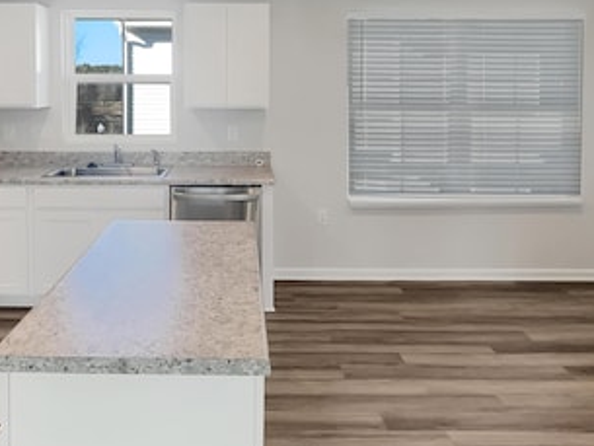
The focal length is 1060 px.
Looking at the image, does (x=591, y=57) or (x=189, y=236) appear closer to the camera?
(x=189, y=236)

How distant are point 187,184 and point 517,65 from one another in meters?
2.85

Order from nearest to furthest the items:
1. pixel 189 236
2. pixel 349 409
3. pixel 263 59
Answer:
pixel 189 236 → pixel 349 409 → pixel 263 59

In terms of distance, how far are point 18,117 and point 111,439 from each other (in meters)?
5.77

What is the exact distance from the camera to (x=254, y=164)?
777cm

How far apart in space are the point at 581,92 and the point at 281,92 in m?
2.21

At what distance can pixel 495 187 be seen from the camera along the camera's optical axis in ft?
26.7

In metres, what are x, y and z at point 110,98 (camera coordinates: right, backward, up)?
(-1.37, -7.67, 0.91)

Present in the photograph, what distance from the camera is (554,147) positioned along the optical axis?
26.7 feet

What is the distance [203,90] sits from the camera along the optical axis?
7.37m

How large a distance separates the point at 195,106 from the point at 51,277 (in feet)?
5.31

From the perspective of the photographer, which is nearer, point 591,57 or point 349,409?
point 349,409

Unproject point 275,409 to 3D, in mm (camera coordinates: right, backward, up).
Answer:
(-95, -4677, -829)

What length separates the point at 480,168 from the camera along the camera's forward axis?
26.6 feet

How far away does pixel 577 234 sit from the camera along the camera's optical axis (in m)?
8.16

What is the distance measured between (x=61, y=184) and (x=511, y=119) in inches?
136

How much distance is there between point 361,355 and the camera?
576cm

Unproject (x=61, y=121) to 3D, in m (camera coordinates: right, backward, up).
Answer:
(-1.72, -7.62, 0.74)

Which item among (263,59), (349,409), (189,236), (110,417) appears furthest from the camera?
(263,59)

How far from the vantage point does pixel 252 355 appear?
216 cm

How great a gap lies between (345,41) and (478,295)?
207 cm

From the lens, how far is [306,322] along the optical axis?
6.55m
